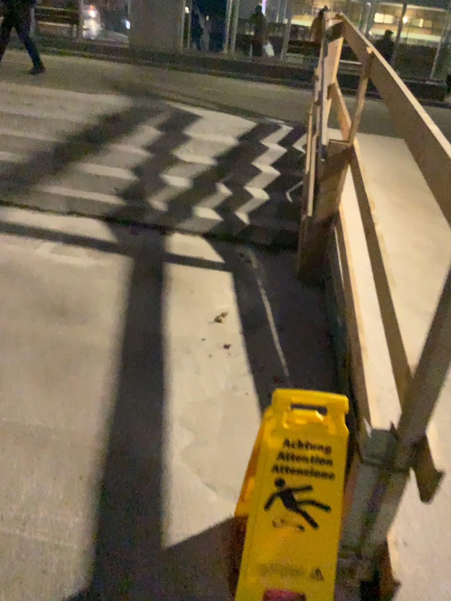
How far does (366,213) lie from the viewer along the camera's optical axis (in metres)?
2.30

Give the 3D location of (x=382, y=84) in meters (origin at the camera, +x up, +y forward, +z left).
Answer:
(0.96, 2.31, -0.72)

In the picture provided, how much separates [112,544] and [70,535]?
0.14 metres

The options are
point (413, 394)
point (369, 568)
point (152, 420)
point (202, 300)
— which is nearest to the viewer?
point (413, 394)

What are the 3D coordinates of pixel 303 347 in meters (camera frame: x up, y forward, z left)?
(-0.30, 2.82, -0.44)

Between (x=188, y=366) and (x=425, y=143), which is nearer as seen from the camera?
(x=425, y=143)

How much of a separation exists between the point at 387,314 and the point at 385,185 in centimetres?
277

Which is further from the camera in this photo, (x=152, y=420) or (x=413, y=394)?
(x=152, y=420)

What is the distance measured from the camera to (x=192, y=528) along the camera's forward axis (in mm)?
1649

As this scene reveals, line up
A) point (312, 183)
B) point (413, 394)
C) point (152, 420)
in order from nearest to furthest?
point (413, 394) → point (152, 420) → point (312, 183)

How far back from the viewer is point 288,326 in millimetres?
3039

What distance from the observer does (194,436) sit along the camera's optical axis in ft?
6.76

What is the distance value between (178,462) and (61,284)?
1.71 metres

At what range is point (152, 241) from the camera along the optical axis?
4090 mm

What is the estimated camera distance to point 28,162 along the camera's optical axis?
493 centimetres

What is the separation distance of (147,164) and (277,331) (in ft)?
8.33

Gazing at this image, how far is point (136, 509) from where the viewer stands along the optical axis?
66.5 inches

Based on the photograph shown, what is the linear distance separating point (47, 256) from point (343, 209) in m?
2.09

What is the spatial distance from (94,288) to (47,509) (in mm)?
1739

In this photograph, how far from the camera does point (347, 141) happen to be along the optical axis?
10.6 ft

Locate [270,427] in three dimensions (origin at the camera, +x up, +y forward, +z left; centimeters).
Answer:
(-37, 139, -13)

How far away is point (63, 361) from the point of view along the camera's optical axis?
2434 millimetres

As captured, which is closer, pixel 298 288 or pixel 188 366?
pixel 188 366
